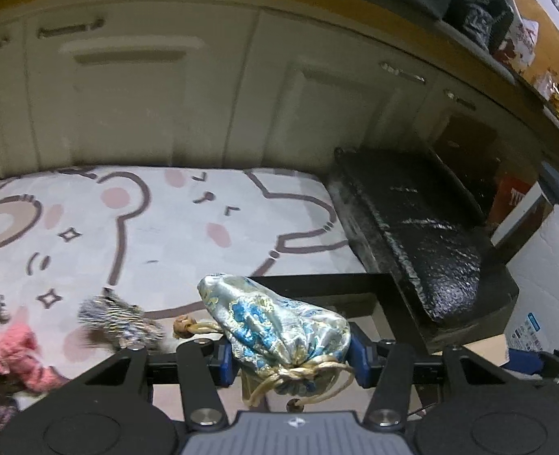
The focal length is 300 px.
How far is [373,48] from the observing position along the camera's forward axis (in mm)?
421

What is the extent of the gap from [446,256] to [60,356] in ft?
1.682

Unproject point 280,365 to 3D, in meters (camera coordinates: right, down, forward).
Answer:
(0.000, 0.050, 0.103)

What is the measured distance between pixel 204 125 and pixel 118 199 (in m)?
0.179

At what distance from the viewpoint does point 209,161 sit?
516mm

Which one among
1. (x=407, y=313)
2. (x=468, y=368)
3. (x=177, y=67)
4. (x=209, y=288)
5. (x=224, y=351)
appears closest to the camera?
(x=468, y=368)

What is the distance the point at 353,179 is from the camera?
0.483m

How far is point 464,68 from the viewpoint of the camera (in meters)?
0.443

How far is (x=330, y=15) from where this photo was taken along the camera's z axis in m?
0.358

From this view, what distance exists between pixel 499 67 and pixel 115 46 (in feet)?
2.263

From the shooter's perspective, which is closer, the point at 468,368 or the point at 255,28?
the point at 468,368

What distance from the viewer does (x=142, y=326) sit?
0.269m

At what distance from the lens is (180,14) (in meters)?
0.319

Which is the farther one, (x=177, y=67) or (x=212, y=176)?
(x=212, y=176)

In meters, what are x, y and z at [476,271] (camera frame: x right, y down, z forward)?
(0.304, 0.062, 0.392)

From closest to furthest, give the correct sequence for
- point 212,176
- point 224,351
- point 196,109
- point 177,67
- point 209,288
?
1. point 224,351
2. point 209,288
3. point 177,67
4. point 196,109
5. point 212,176

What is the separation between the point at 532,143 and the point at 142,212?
1.042m

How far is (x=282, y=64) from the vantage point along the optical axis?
0.418 metres

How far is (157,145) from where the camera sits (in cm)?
46.3

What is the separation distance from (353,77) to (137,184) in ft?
1.282

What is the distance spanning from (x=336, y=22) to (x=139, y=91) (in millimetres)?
305

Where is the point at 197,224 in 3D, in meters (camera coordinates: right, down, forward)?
(-0.115, -0.006, 0.417)
